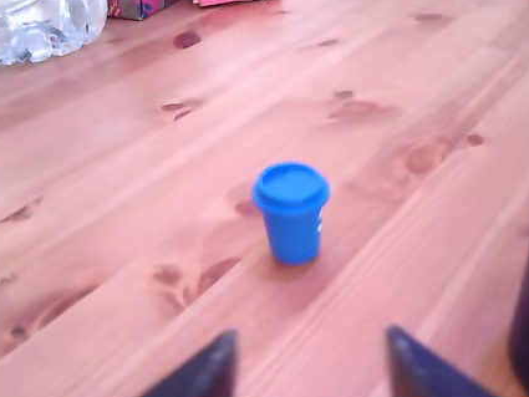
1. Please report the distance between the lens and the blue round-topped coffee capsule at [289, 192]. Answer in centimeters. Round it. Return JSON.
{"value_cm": 26}
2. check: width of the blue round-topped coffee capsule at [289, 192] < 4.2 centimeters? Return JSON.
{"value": true}
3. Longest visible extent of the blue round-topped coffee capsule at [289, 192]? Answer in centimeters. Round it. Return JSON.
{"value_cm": 5}
